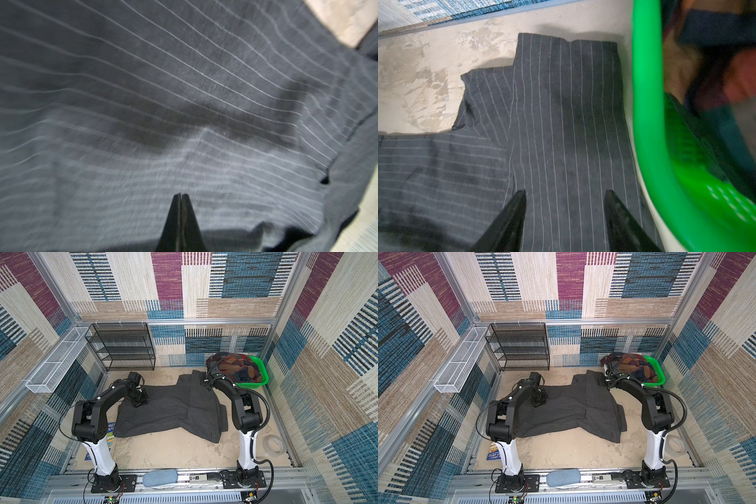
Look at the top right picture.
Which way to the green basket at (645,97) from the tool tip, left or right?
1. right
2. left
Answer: 1. right
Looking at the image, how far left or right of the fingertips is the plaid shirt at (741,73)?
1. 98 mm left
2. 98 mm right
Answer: 2. 98 mm right
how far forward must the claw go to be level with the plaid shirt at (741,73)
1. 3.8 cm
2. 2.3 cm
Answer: 2. 2.3 cm
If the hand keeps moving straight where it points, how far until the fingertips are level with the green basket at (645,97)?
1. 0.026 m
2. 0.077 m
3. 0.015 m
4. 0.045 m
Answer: 3. 0.015 m
